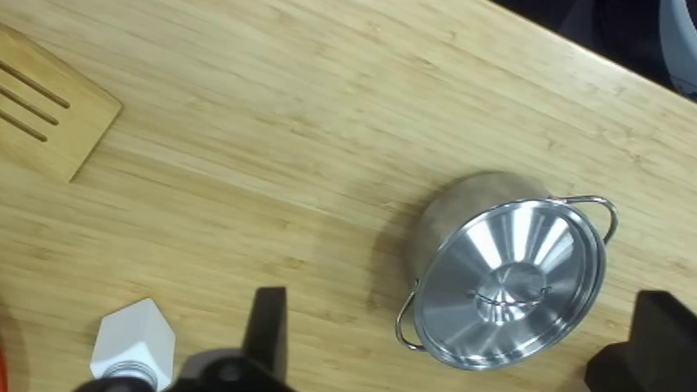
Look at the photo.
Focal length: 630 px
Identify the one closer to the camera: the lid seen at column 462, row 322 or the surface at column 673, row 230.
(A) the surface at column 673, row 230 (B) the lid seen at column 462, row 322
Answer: (B) the lid seen at column 462, row 322
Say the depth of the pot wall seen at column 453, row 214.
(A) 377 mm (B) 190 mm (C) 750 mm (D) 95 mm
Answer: (A) 377 mm
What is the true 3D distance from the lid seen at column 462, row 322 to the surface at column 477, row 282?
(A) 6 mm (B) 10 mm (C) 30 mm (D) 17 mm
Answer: (C) 30 mm
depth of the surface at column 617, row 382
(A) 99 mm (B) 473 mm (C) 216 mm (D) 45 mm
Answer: (B) 473 mm
